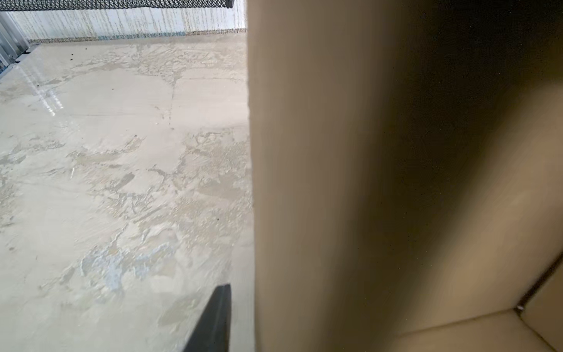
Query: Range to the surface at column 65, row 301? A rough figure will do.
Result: 17 centimetres
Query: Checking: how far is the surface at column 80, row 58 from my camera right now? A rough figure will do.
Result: 35 centimetres
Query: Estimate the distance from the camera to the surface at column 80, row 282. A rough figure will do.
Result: 17 centimetres
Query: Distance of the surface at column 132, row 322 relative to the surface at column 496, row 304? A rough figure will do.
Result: 22 centimetres
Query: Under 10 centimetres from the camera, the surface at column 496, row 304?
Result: no
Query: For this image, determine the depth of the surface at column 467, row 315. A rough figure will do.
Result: 17 centimetres
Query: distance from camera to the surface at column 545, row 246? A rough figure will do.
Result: 15 centimetres
